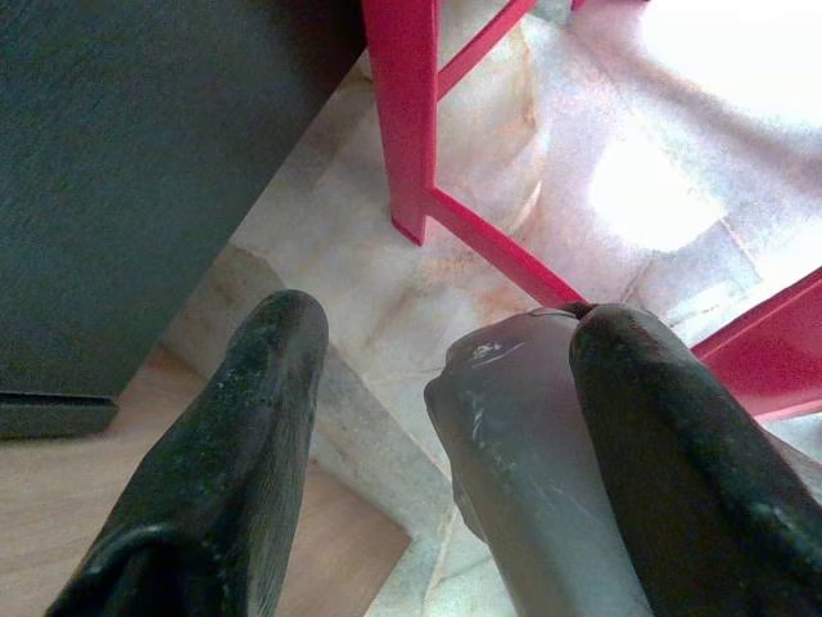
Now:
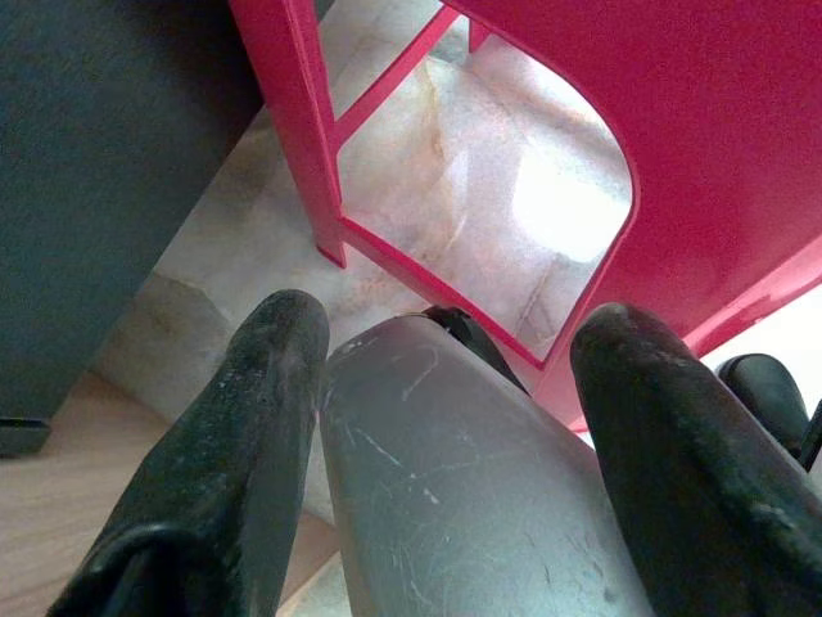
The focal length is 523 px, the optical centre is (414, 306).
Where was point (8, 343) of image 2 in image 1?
[77, 318]
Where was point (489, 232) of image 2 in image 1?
[583, 213]
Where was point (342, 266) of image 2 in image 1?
[418, 243]
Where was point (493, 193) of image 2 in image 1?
[589, 170]
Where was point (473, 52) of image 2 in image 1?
[575, 9]
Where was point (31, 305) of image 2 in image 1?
[103, 276]
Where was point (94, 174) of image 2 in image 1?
[178, 127]
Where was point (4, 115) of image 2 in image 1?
[84, 47]
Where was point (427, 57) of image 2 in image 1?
[526, 13]
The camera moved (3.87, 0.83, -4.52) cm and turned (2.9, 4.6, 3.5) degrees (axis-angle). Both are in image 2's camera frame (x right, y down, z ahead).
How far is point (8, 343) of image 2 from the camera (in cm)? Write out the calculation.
Match in image 1: (77, 318)
Lens distortion: small
Without the rotation = (77, 318) rotated by (-2.9, -4.6, -3.5) degrees = (15, 369)
Parallax in y = 369 − 343 = 26 px
Pixels from centre = 369 − 306 = 63 px
Depth = (focal length × move down − pixels from centre × move ahead) / parallax = (523 × 0.83 − 63 × (-4.52)) / 26 = (434.09 − (-284.76)) / 26 = 718.85 / 26 = 27.6 cm
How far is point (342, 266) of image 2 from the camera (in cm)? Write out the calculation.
Match in image 1: (418, 243)
Lens distortion: small
Without the rotation = (418, 243) rotated by (-2.9, -4.6, -3.5) degrees = (373, 271)
Parallax in x = 373 − 342 = 31 px
Pixels from centre = 373 − 414 = -41 px
Depth = (focal length × move right − pixels from centre × move ahead) / parallax = (523 × 3.87 − (-41) × (-4.52)) / 31 = (2024.01 − 185.32) / 31 = 1838.69 / 31 = 59.3 cm
